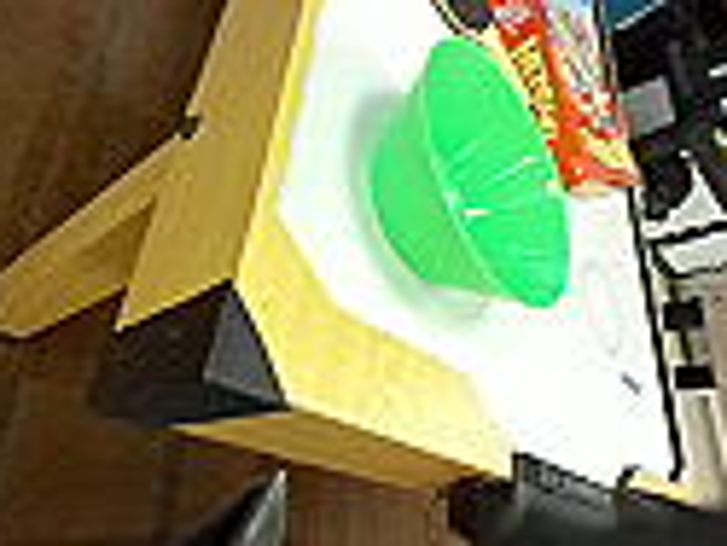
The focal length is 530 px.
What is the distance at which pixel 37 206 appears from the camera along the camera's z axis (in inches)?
36.52

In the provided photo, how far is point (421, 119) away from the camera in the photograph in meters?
0.303

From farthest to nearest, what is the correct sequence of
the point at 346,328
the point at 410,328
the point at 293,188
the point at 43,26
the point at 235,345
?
the point at 43,26, the point at 410,328, the point at 293,188, the point at 346,328, the point at 235,345

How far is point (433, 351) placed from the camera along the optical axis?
36.1 centimetres

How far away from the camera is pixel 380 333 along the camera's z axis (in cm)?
29.5

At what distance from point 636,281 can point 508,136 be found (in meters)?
0.489

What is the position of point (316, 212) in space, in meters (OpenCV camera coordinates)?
(-0.029, -0.038, 0.325)

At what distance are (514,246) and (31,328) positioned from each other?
72.9 cm

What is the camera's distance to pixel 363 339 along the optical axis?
283mm

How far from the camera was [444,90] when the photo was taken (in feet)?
1.312

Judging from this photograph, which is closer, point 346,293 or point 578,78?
point 346,293

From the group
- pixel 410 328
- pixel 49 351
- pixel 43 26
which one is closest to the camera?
pixel 410 328

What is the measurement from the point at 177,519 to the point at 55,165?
2.258 feet

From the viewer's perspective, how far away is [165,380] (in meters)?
0.223

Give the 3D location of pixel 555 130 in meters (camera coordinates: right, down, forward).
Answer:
(0.221, -0.165, 0.611)

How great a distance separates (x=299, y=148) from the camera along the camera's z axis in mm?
328

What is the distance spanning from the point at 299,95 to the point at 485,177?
0.189 m

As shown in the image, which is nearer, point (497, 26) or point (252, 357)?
point (252, 357)

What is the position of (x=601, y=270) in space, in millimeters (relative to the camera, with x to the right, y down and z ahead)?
(320, -4, 711)

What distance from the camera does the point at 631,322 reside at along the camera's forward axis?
2.424 feet

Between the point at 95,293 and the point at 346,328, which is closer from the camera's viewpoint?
the point at 346,328

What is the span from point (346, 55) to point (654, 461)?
62.2cm

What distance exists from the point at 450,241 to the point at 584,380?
358mm
